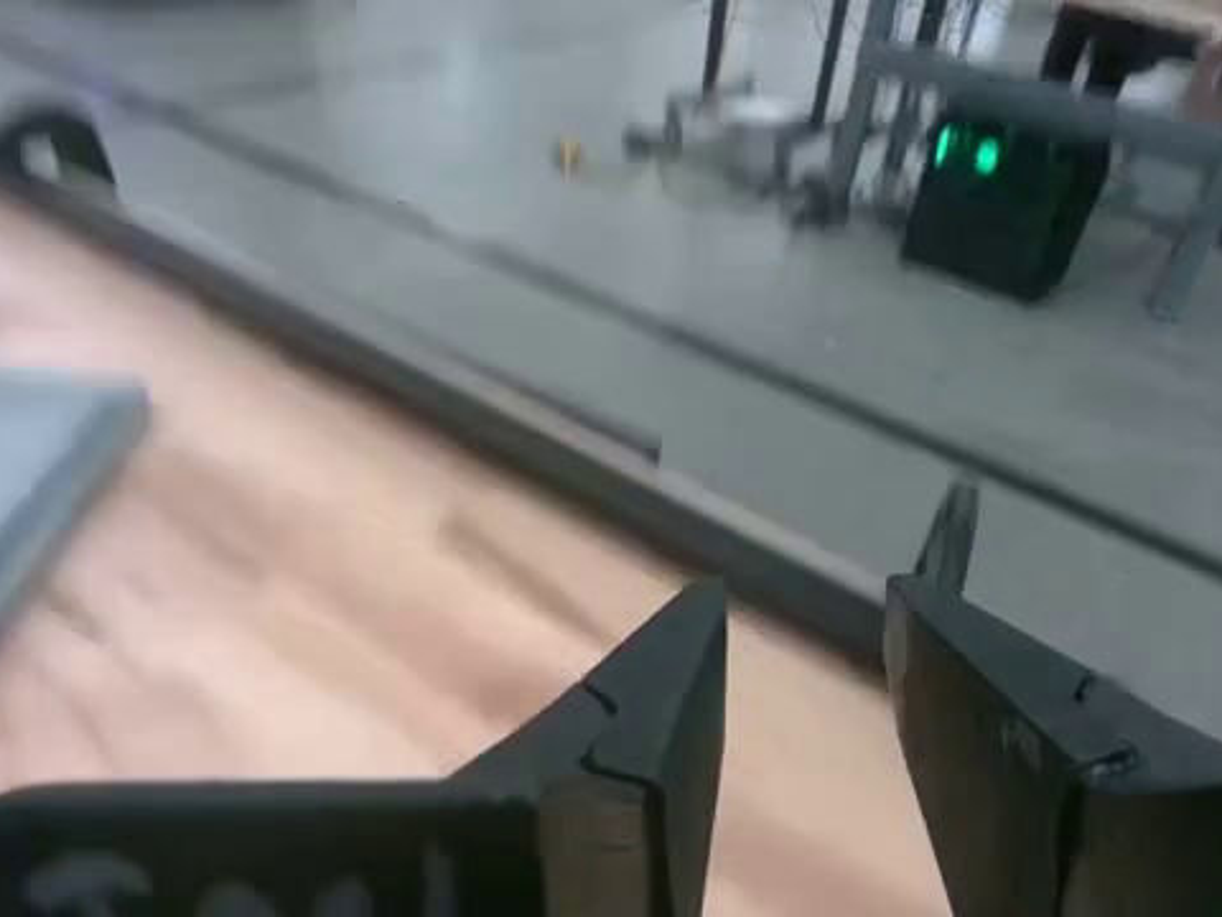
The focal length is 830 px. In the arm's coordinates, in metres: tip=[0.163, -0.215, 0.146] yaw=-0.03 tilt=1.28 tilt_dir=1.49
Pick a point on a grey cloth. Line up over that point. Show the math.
Grey cloth: at (24, 434)
Where the gripper would land: below the picture
Gap right in the picture: about -0.261 m
Gap up in the picture: about 0.180 m
Picture right, in the arm's axes = (cos(yaw), sin(yaw)) = (cos(-0.03), sin(-0.03)) = (1.000, -0.030)
Picture up, in the arm's axes = (-sin(yaw), cos(yaw)) = (0.030, 1.000)
Move = gap right * picture right + gap up * picture up = -0.261 * (1.000, -0.030) + 0.180 * (0.030, 1.000) = (-0.256, 0.188) m
Goal = tip + move = (0.163, -0.215) + (-0.256, 0.188) = (-0.093, -0.027) m
Distance to move = sqrt((-0.256)^2 + 0.188^2) = 0.318 m
Already lined up (within 0.02 m)? 0.318 >= 0.02, so no
